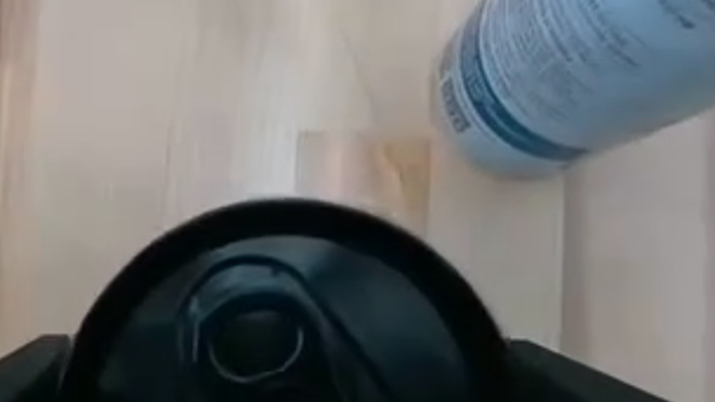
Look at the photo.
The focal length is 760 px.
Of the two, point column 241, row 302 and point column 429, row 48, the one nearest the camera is point column 241, row 302.
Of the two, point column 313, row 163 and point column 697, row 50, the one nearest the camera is point column 697, row 50.
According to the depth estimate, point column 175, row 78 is 0.244 metres from the camera.
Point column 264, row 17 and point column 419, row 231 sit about 0.086 metres from each other.
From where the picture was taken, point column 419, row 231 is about 0.251 metres away.
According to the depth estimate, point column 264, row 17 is 0.252 metres from the camera.
